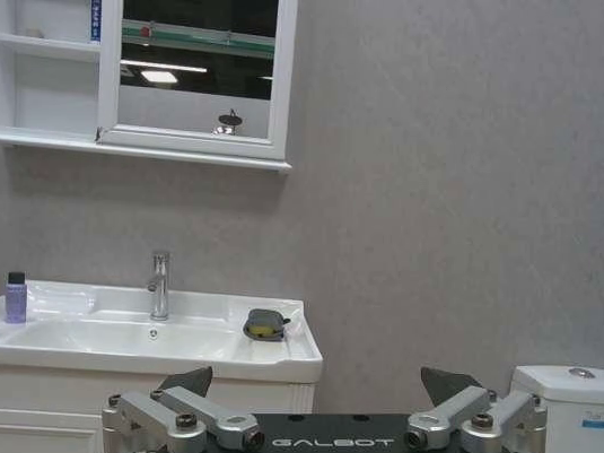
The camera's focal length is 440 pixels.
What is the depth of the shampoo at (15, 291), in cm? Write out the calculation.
True size: about 12.6 cm
Edges: (15, 272), (15, 323)
Apparent size = 323 - 272 = 51 px
Depth = focal length * true size / apparent size = 440 * 12.6 / 51 = 108.7 cm
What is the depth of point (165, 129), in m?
1.127
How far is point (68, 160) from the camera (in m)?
1.224
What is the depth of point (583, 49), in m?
1.261
